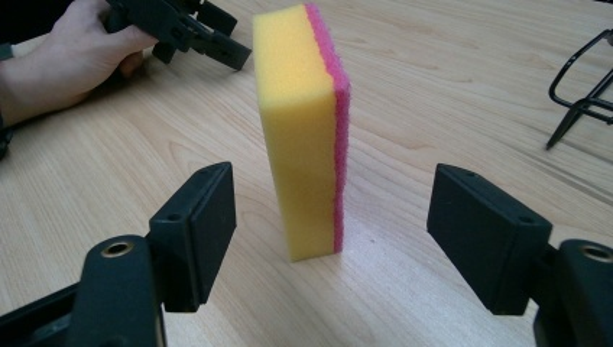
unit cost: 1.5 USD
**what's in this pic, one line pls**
A yellow and pink sponge standing on a wood-grain surface between black gripper jaws, with a hand and a black mechanical part behind it.

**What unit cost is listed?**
1.5 USD

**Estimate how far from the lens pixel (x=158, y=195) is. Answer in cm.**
21.7 cm.

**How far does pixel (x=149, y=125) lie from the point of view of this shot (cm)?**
I'd say 26.9 cm.

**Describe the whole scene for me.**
A yellow sponge with a pink scrubbing side stands upright on a light wood-grain surface, between two black gripper jaws. At the top left, a person's hand is by a black mechanical part. A black wire-like object is partly visible at the right edge.

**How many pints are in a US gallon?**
There are 8 pints in a US gallon.

